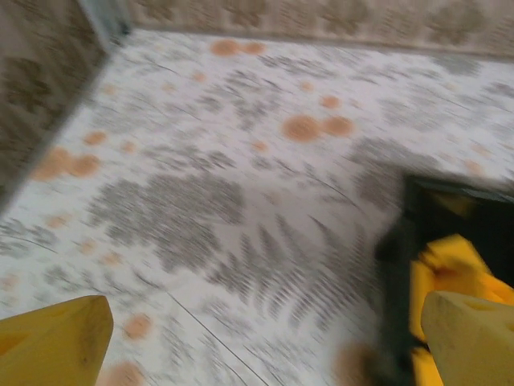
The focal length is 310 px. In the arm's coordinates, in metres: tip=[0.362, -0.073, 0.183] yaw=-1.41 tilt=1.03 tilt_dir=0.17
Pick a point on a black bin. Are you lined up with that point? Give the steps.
Black bin: pixel (402, 264)
Spot straight below the gripper: (269, 360)
Offset right in the image ~ 0.081 m
Offset up in the image ~ 0.044 m
Image right, in the arm's axes = (cos(yaw), sin(yaw)) = (cos(-1.41), sin(-1.41)) = (0.160, -0.987)
Image up, in the arm's axes = (-sin(yaw), cos(yaw)) = (0.987, 0.160)
Move = offset right * image right + offset up * image up = 0.081 * (0.160, -0.987) + 0.044 * (0.987, 0.160) = (0.056, -0.073) m
Target = tip + move = (0.362, -0.073) + (0.056, -0.073) = (0.418, -0.146) m
Distance to move = sqrt(0.056**2 + (-0.073)**2) = 0.092 m
Lined up (within 0.02 m)? 0.092 >= 0.02, so no
